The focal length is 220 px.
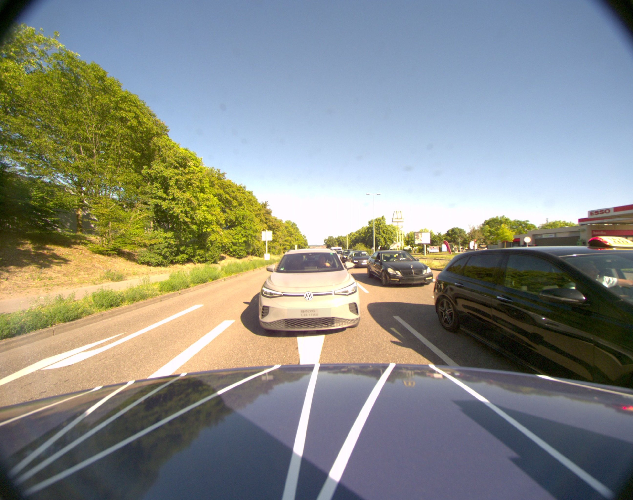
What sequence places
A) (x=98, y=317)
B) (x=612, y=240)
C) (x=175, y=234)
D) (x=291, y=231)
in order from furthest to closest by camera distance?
(x=291, y=231)
(x=612, y=240)
(x=175, y=234)
(x=98, y=317)

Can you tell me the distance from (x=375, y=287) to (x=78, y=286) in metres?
12.3

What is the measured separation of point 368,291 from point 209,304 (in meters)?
5.82

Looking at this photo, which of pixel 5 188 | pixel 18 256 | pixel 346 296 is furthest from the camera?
pixel 5 188

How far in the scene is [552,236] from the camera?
3953cm

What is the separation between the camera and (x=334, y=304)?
3624 millimetres

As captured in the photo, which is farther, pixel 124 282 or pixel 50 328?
pixel 124 282

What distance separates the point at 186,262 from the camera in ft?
61.9

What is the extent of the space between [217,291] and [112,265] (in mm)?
7504

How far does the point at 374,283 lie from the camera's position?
11.0m

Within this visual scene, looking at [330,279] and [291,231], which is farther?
[291,231]

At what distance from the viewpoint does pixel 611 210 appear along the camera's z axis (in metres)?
26.4

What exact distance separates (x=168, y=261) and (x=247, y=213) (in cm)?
1408

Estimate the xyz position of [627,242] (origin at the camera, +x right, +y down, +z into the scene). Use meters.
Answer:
(49.23, -1.62, 35.37)

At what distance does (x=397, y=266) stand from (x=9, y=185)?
16.1m

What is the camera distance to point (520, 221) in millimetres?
61787

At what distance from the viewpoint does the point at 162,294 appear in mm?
8030

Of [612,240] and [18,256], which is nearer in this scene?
[18,256]

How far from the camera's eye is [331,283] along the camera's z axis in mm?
4364

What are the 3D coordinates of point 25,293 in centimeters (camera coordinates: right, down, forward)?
(-996, 141, 756)

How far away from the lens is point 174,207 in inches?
540

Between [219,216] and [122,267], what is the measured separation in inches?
357

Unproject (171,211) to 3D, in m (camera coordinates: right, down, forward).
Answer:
(-9.16, -2.58, 13.92)
